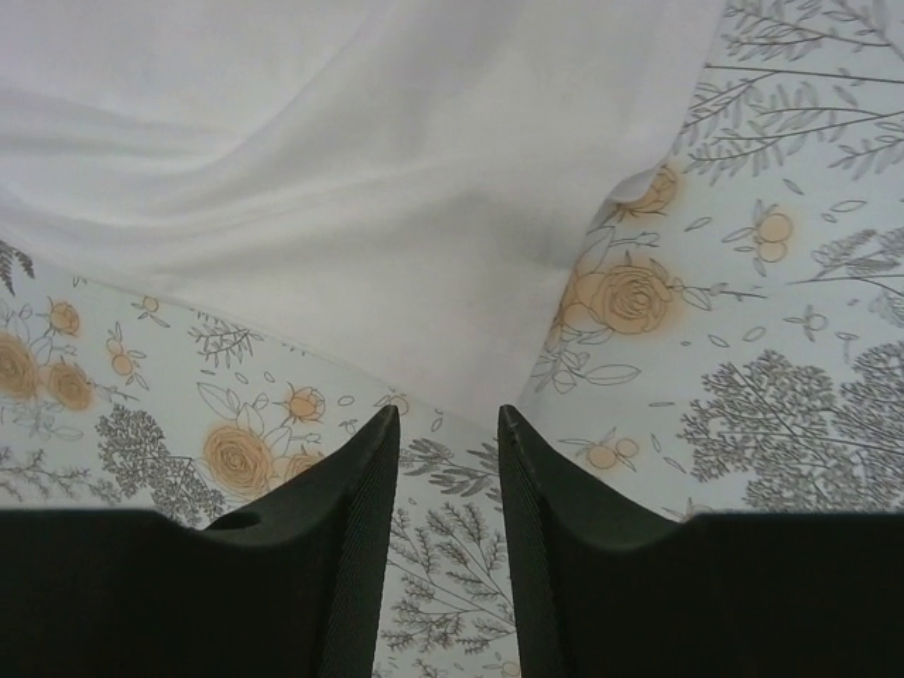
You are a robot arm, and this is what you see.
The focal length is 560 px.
> Where along the depth axis is the white fabric at (365, 180), counting from the camera in m?
0.219
> Work out how far left or right the white fabric at (365, 180) is from the claw. (in m) Use signs: + is left.
+0.034
